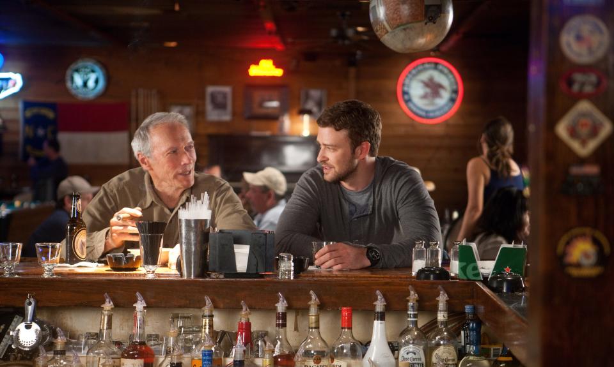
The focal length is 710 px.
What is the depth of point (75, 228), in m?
2.752
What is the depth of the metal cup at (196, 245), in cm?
231.2
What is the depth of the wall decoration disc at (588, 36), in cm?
124.6
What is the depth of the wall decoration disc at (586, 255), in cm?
127.4
